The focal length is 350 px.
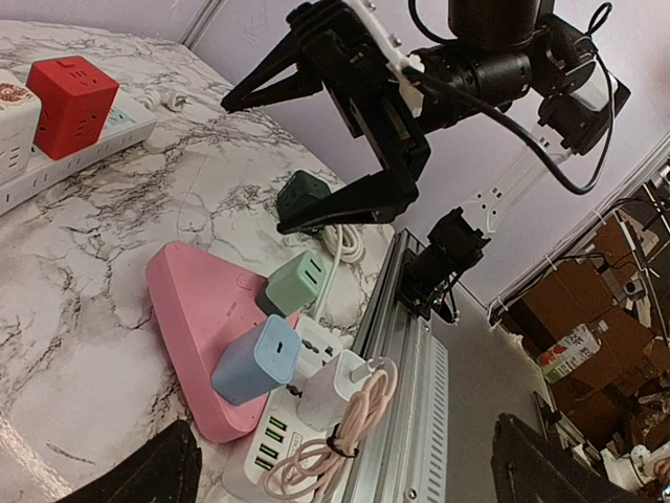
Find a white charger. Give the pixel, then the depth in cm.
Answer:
(340, 390), 20.4 cm

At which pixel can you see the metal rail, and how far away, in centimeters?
[419, 398], 37.7 centimeters

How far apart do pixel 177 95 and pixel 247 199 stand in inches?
7.93

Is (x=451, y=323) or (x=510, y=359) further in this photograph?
(x=510, y=359)

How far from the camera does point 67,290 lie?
0.187 metres

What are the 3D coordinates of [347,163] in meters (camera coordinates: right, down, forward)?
(0.012, -0.210, 0.768)

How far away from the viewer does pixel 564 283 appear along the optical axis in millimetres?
1851

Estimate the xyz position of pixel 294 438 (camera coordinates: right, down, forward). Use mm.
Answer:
(-30, 114, 204)

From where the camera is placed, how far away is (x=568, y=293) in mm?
1865

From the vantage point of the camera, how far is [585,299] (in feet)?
6.065

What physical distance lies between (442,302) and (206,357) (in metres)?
0.484

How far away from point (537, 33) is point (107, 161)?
390mm

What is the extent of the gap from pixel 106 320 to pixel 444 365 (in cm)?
42.5

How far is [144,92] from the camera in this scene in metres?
0.432

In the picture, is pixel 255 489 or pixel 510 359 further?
pixel 510 359

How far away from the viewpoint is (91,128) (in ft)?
0.751

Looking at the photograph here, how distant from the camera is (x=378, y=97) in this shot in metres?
0.187

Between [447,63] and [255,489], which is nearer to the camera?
[255,489]

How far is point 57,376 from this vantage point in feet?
0.488
